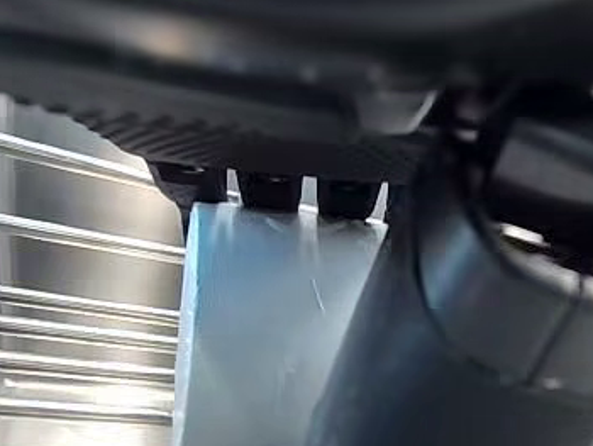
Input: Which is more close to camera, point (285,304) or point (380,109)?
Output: Pretty sure it's point (380,109).
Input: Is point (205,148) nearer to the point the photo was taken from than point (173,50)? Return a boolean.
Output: false
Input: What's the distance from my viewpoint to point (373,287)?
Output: About 7.0 cm.
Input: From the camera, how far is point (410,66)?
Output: The depth is 5.5 cm.
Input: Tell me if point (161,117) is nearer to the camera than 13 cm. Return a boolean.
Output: true
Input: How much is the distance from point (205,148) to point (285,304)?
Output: Roughly 4.7 cm in a straight line.
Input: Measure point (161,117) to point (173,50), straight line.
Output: Roughly 1.2 cm.
